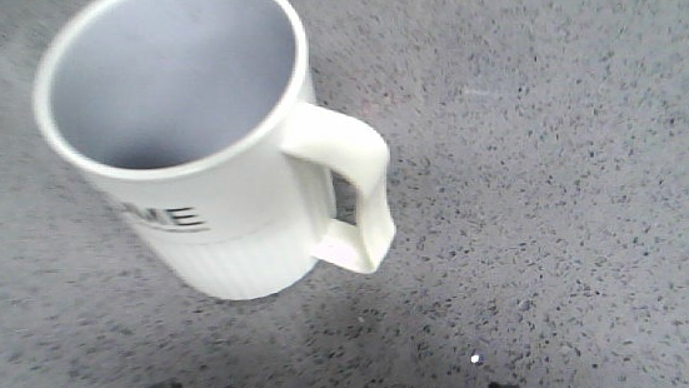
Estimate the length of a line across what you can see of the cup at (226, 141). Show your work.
True size ~ 8.0 cm
Endpoints: (135, 231), (308, 62)
Size in the image = sqrt((308 - 135)**2 + (231 - 62)**2) = 242 px
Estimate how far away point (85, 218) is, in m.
0.287
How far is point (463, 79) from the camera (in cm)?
29.1
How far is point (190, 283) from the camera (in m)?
0.251
